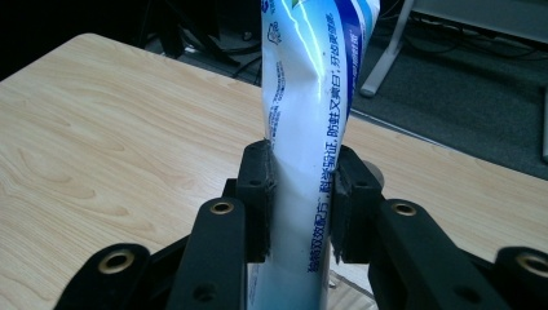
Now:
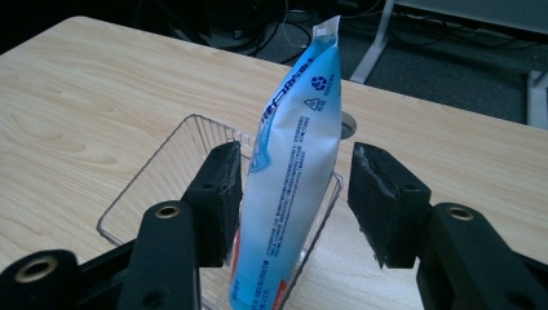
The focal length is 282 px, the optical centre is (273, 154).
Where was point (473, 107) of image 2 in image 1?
[488, 122]
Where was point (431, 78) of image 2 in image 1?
[444, 88]
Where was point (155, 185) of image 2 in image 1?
hidden
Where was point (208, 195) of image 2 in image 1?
on the gripper
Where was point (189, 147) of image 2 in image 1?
hidden
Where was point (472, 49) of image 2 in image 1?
[488, 59]
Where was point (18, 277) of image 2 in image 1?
on the gripper
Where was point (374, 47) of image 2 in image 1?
[387, 53]
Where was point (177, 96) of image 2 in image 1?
[192, 135]
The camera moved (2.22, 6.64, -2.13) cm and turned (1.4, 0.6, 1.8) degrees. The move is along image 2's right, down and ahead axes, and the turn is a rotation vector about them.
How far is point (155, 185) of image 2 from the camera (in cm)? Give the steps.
Match in image 1: hidden, so can't triangulate
Depth ~ 18.3 cm
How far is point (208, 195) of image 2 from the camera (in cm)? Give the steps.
Match in image 1: it moves with the camera, so can't triangulate
Depth ~ 7.3 cm
